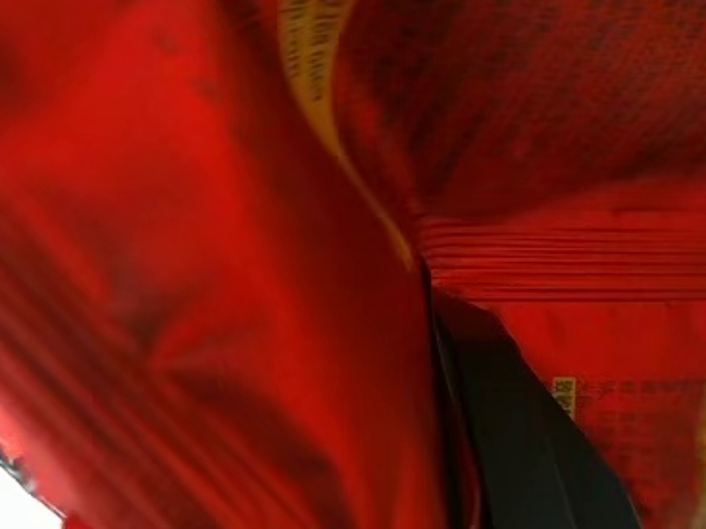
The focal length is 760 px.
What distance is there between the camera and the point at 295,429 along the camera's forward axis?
65 millimetres

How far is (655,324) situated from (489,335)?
3.6cm

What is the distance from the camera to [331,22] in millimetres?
73

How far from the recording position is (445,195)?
0.322 ft

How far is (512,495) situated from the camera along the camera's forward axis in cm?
6.6

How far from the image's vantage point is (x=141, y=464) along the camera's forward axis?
0.213 ft

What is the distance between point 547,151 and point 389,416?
0.145 ft

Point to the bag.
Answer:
(206, 172)

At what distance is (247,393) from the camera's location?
6.4 centimetres

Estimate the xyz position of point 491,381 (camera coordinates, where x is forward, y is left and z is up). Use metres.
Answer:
(0.075, -0.014, -0.012)

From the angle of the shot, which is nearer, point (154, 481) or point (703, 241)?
point (154, 481)

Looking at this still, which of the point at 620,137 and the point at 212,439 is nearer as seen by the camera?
the point at 212,439

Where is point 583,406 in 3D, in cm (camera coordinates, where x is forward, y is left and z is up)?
(10.7, -3.2, -2.0)

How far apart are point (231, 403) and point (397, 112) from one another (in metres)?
0.038

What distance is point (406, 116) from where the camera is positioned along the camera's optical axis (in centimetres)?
8.6

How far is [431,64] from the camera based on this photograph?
8.2cm

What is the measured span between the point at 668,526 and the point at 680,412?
1.8cm
